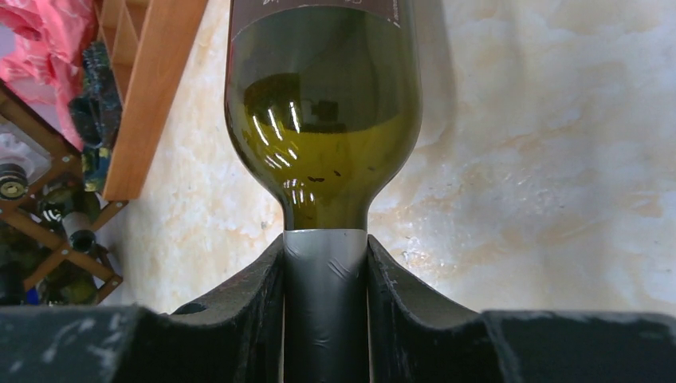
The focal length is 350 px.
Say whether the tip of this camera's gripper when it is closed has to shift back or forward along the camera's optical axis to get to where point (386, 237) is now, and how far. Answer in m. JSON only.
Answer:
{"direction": "forward", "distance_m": 0.049}

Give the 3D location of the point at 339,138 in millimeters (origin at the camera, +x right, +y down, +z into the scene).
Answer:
(1, -17, 107)

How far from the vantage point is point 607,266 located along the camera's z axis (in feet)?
0.415

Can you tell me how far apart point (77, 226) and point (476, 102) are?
1.655 feet

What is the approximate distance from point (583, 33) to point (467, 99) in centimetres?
4.8

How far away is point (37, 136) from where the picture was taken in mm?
458

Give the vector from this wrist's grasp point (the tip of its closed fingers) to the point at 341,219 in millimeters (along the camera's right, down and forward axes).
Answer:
(5, -12, -37)

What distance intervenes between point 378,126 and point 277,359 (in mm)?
77

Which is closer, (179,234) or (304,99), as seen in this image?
(304,99)

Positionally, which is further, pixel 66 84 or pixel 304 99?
pixel 66 84

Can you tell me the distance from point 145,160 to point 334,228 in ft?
1.485

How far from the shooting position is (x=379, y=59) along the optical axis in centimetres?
11.2

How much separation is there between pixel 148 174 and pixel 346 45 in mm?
475

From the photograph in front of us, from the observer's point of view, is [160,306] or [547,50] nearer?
[547,50]

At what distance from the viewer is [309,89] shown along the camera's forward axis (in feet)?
0.346

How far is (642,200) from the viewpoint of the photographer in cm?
11.9

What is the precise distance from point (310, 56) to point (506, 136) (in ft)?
0.311

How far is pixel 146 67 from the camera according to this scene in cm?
36.9

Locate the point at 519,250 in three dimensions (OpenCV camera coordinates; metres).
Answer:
(0.078, 0.024, 0.148)

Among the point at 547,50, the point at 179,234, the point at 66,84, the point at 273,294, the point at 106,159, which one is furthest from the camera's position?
the point at 66,84

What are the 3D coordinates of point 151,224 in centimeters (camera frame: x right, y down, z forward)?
(-27.1, 4.4, 49.5)

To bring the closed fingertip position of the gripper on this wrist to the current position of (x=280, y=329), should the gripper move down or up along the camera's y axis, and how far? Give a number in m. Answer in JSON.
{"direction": "down", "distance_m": 0.021}

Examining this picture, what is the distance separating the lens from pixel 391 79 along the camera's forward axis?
11.3cm

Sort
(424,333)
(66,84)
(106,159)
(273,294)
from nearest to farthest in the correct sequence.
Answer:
(424,333)
(273,294)
(106,159)
(66,84)

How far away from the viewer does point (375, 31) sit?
11.1cm

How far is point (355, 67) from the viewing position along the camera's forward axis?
10.8cm

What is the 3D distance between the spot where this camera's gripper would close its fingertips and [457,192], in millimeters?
68
